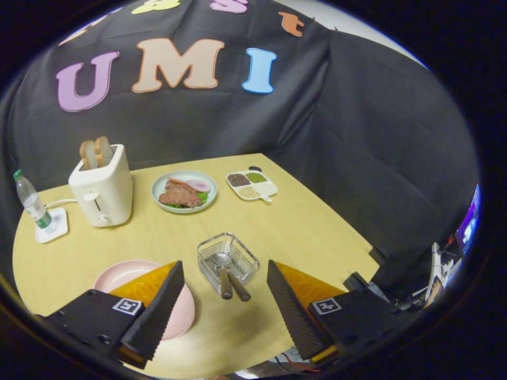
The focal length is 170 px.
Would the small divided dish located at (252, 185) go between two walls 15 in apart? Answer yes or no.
Yes
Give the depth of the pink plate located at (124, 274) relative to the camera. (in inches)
The range from the camera to the pink plate located at (124, 274) is 10.5 in.
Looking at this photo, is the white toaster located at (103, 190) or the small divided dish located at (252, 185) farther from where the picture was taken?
Of the white toaster located at (103, 190) and the small divided dish located at (252, 185), the one sitting further away is the small divided dish.
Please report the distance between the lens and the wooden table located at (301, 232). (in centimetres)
Looking through the camera, the wooden table located at (301, 232) is about 45.2 cm away.
